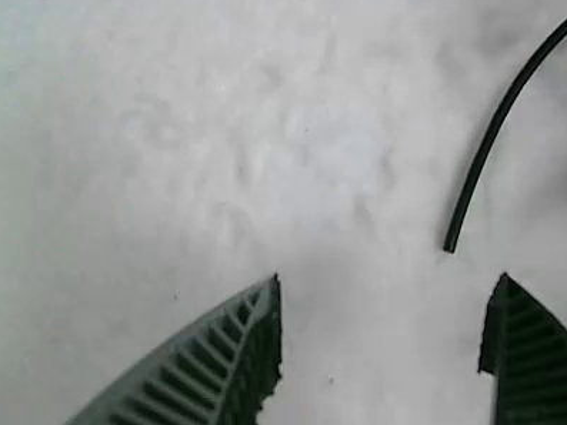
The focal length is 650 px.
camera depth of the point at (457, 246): 166 millimeters
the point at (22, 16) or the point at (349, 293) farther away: the point at (22, 16)
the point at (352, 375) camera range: 163 millimeters
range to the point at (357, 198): 173 millimeters
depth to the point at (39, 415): 175 millimeters
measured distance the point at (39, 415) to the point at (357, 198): 100 millimeters
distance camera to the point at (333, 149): 178 millimeters
